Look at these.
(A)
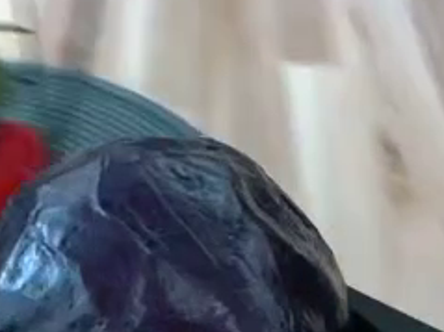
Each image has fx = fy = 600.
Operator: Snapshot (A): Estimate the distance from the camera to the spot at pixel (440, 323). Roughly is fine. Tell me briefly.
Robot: Close to 11 inches.
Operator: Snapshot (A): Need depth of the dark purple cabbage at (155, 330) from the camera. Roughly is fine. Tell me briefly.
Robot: Around 3 inches.
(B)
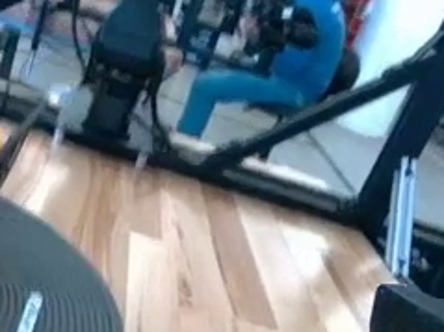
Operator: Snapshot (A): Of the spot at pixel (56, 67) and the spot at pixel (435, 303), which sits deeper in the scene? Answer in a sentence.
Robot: It would be the spot at pixel (56, 67).
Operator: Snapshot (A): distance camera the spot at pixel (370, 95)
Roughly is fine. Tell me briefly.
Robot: 15 inches or so.
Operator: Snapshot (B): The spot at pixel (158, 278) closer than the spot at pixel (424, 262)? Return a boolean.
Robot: true
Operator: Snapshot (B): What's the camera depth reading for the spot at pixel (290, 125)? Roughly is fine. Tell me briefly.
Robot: Roughly 30 inches.
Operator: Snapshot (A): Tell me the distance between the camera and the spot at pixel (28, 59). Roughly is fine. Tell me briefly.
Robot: Estimated at 15 inches.
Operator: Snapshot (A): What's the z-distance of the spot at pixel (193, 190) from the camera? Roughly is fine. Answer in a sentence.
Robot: I'd say 3 inches.
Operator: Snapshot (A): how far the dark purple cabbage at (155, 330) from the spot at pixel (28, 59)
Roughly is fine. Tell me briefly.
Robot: Around 13 inches.
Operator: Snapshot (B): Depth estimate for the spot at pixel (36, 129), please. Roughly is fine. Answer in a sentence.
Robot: Its depth is about 29 inches.
